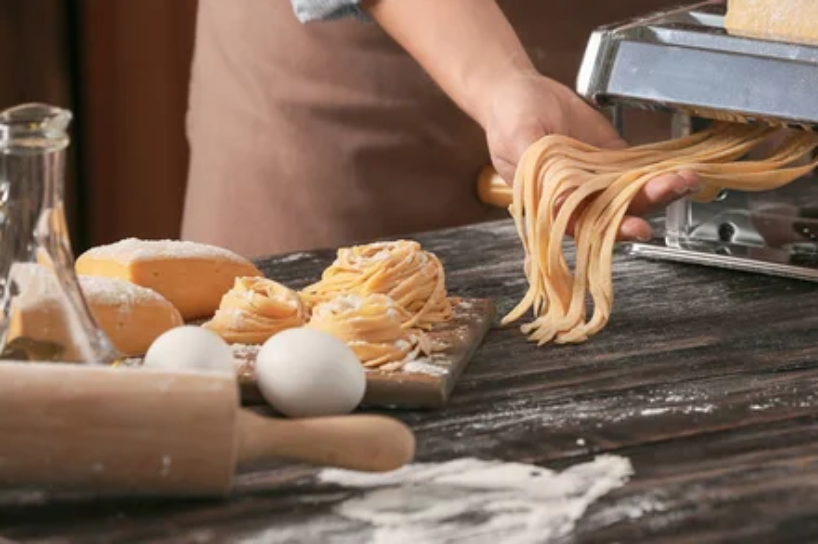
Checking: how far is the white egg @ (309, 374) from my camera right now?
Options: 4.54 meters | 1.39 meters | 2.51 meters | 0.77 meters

1.39 meters

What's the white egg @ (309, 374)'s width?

0.04 meters

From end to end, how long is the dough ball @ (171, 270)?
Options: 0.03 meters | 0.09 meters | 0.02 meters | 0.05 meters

0.09 meters

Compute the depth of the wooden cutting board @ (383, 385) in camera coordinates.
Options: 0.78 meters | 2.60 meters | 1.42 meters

1.42 meters

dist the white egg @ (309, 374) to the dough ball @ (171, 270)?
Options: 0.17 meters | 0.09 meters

0.17 meters

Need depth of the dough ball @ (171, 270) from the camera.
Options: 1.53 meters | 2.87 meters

1.53 meters

